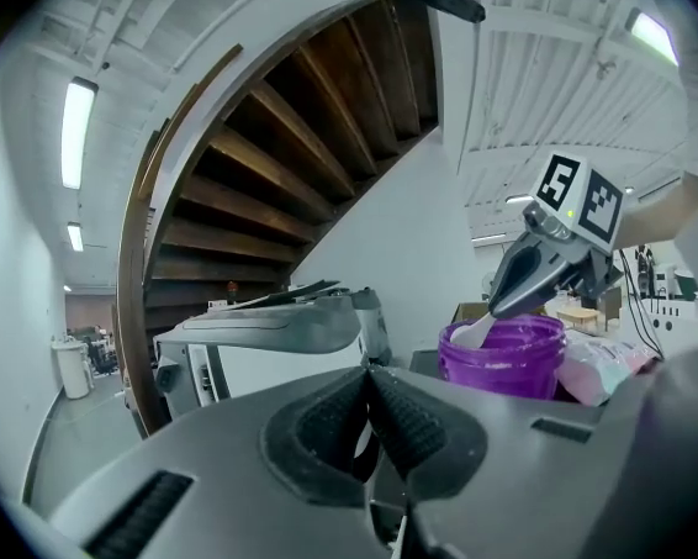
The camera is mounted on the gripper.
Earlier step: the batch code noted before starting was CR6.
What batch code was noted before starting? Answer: CR6
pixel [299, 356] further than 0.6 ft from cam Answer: Yep.
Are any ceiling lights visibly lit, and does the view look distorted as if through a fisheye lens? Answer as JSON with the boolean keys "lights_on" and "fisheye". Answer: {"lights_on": true, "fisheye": true}
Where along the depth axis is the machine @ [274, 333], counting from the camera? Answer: The depth is 1.2 ft.
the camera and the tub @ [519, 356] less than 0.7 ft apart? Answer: Yep.
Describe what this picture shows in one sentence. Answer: A wide-angle view over a gripper's dark fingertips shows another gripper holding a white utensil in a purple bucket, with a grey appliance-like object and a curved wooden staircase behind.
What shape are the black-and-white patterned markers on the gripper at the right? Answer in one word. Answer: Square
